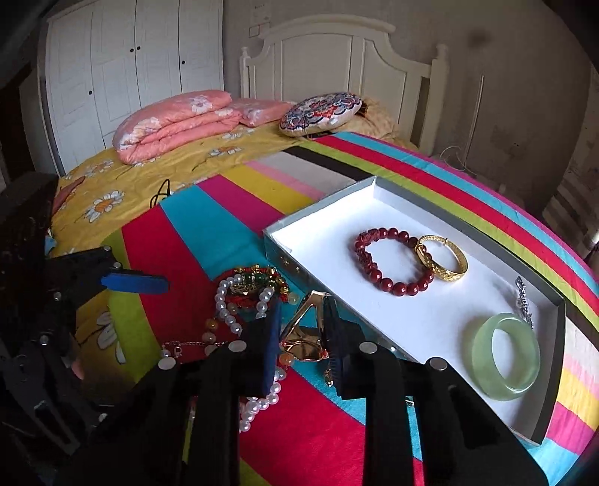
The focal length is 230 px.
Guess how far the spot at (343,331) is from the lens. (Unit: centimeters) That's 9.2 centimeters.
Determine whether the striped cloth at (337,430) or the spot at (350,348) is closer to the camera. The closer one is the spot at (350,348).
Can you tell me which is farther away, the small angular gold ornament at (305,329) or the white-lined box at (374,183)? The white-lined box is the farther one.
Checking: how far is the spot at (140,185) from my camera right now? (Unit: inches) 26.8 inches from the camera.
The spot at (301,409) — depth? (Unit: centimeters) The spot at (301,409) sits about 11.7 centimeters away.
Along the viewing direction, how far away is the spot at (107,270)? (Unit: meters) It's 0.135 meters away.
